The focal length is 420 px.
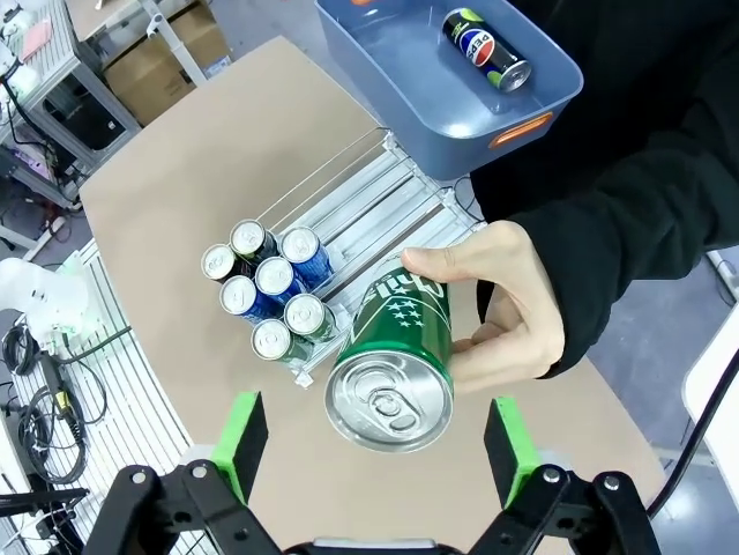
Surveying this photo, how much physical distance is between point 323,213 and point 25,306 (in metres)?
0.686

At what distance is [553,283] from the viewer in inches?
9.58

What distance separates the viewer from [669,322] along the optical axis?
145.0 cm

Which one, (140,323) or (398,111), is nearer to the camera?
(398,111)

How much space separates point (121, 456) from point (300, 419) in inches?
19.67

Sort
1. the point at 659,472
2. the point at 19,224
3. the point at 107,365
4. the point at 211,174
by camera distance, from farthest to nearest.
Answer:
the point at 19,224 → the point at 107,365 → the point at 211,174 → the point at 659,472

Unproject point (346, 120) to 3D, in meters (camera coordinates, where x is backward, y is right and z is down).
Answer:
(-0.738, -0.040, -0.318)

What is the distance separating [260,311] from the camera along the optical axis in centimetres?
55.1

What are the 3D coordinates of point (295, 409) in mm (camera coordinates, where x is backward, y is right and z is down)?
(-623, -114, 186)

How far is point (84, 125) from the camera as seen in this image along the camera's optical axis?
1.649 meters

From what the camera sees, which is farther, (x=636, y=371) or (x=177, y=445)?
(x=636, y=371)

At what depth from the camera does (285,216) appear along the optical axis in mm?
702

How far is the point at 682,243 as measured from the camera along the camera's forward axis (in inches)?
10.92

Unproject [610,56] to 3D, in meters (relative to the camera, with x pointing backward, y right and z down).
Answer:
(-0.380, 0.289, -0.279)

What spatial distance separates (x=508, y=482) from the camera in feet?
0.345

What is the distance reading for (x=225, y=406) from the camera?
636 millimetres

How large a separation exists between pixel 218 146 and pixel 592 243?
722mm

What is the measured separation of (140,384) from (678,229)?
3.124 feet

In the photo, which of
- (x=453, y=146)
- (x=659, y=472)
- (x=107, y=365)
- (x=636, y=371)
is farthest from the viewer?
(x=636, y=371)

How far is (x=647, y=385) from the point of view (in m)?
1.399

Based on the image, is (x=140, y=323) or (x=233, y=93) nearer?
(x=140, y=323)

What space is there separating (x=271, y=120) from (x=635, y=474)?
921 mm

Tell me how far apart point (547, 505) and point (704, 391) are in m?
0.743
